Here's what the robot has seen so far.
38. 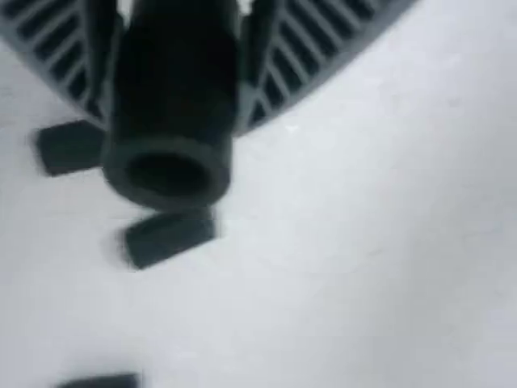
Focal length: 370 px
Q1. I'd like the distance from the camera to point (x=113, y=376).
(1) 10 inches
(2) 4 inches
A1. 1

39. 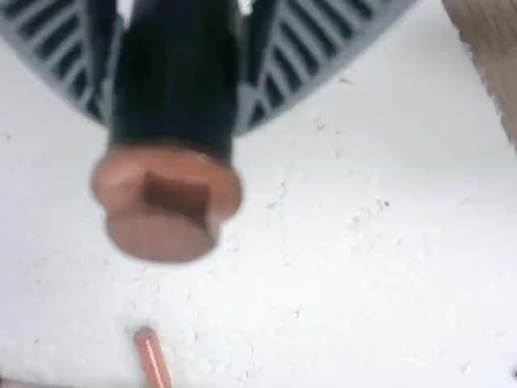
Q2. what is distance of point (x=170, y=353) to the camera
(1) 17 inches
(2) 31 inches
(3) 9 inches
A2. 3

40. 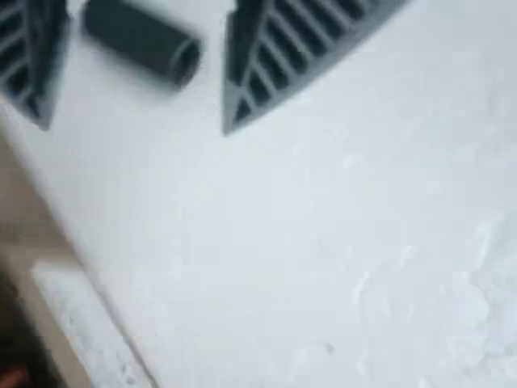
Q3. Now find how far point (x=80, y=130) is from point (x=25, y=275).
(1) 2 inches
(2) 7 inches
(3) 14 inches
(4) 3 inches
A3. 4

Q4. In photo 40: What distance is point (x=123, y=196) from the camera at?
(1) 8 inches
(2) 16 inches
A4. 1

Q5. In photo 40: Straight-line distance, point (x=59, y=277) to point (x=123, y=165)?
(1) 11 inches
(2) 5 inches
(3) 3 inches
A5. 3

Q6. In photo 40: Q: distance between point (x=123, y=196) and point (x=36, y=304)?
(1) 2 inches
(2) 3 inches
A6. 2

